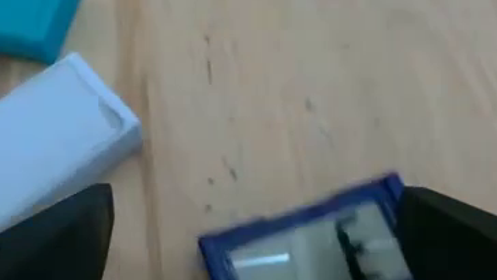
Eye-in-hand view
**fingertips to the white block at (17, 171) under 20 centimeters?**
Yes.

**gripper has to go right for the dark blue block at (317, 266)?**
Yes.

